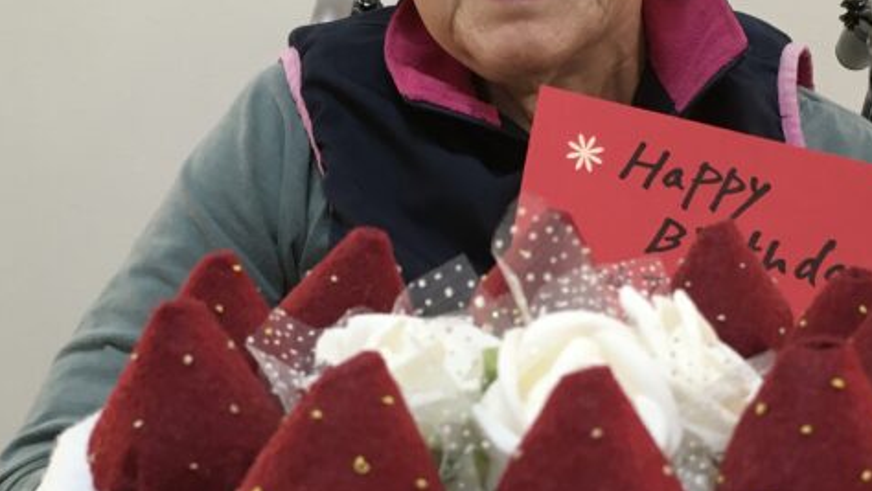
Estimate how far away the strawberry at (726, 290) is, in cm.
60.3
